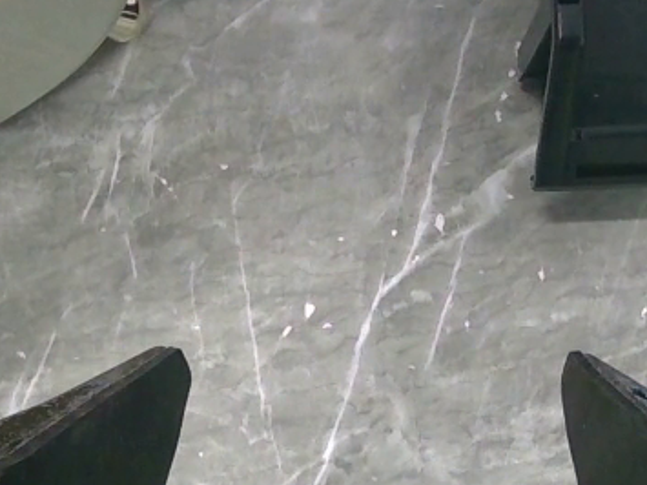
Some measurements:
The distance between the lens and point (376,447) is 30.1 centimeters.
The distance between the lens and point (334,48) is 31.6 centimeters.
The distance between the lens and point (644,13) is 29.9 centimeters.
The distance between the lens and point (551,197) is 30.0 centimeters.
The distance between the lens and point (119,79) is 32.5 centimeters.
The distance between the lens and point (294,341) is 30.8 centimeters.
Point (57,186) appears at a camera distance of 32.5 centimeters.
